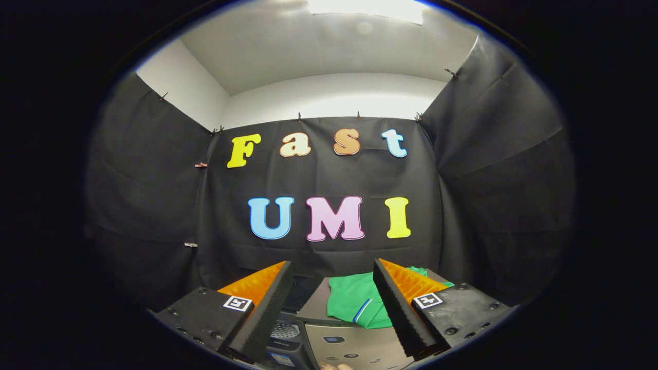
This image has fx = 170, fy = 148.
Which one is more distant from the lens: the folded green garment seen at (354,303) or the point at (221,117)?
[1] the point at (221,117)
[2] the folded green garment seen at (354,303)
1
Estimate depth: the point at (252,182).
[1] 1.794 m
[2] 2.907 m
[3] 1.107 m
3
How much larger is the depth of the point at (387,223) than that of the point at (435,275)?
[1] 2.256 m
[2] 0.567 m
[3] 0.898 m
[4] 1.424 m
2
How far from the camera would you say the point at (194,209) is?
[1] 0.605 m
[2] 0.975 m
2
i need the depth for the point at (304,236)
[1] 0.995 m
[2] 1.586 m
1
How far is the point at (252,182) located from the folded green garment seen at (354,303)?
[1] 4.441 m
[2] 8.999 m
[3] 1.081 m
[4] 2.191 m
3
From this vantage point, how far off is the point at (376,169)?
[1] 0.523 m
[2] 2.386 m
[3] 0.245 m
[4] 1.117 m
4
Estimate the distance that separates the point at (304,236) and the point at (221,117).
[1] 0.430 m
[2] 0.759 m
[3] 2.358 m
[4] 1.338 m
3
